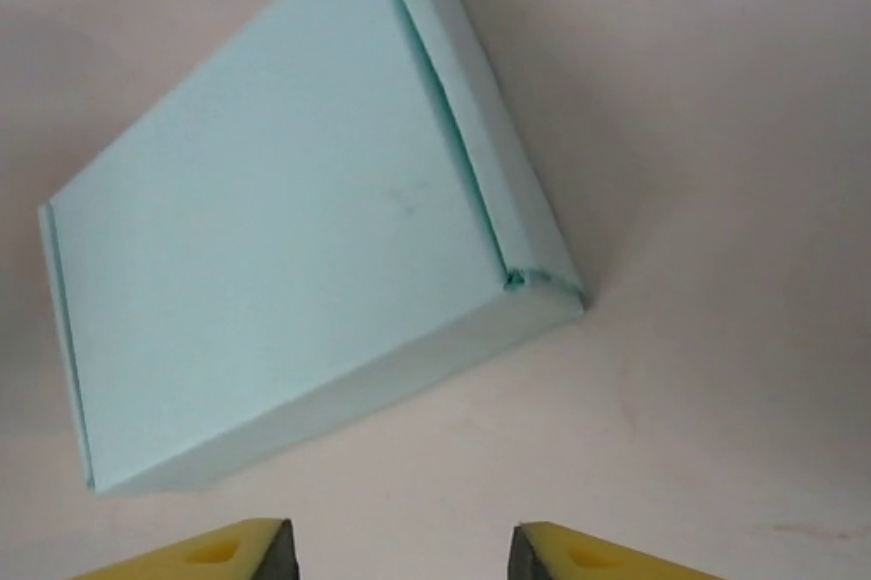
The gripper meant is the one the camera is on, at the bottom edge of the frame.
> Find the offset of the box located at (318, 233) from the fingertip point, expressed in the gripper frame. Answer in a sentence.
Reaching the box located at (318, 233) means the fingers travel 2.0 centimetres left, 1.5 centimetres up and 8.5 centimetres forward.
